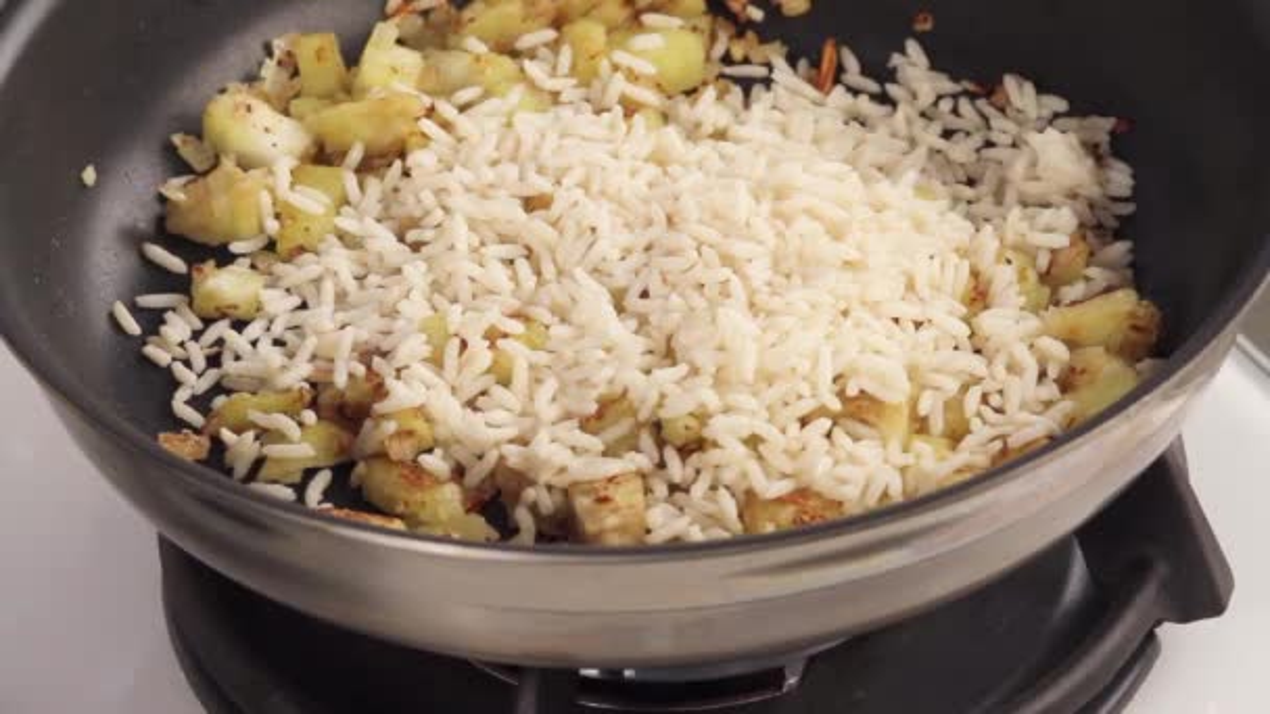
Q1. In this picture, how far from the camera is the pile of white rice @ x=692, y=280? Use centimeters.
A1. 46.8 cm

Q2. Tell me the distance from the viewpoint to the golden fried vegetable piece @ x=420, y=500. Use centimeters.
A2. 44.8 cm

